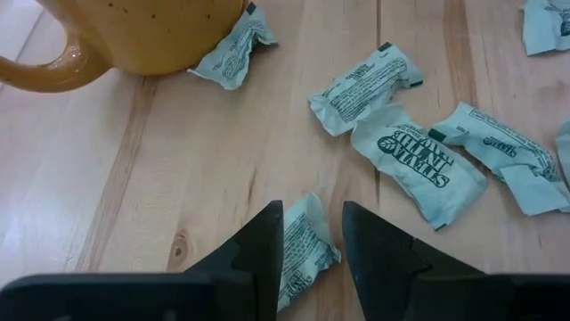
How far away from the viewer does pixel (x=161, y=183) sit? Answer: I'd estimate 0.138 metres.
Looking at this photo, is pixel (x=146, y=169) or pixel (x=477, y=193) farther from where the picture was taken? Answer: Pixel (x=146, y=169) is deeper.
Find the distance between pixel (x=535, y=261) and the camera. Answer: It's roughly 0.104 metres from the lens.
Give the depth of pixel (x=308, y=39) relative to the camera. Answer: Approximately 0.159 metres.
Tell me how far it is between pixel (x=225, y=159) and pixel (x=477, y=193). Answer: ~0.109 metres
